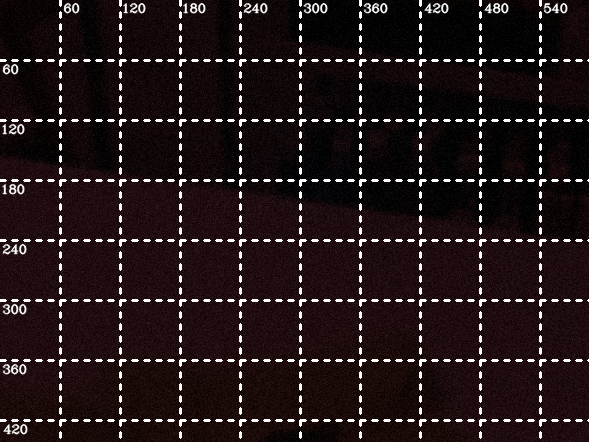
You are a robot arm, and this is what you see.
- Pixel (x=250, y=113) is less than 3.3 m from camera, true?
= yes
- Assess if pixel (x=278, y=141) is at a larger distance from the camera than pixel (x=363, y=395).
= yes
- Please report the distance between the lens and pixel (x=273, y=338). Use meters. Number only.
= 0.45
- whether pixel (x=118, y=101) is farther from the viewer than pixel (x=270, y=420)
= yes
